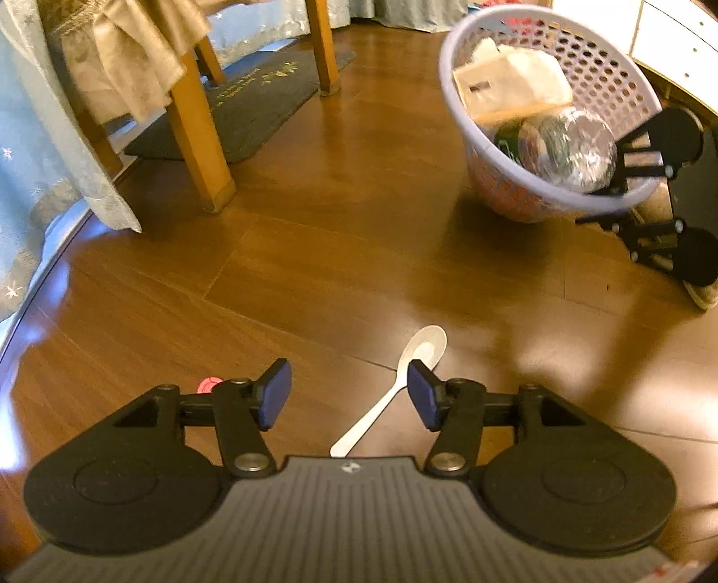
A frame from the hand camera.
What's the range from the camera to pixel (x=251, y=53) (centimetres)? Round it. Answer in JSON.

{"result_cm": 90}

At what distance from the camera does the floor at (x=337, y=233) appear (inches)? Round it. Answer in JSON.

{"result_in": 17}

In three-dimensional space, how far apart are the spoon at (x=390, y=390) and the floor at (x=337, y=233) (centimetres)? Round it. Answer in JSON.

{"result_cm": 21}

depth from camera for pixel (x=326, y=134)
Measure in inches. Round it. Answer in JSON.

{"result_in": 22}

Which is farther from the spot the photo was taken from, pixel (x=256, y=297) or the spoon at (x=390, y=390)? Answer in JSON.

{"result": "pixel (x=256, y=297)"}

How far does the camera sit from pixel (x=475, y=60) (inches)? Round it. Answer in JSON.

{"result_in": 9}

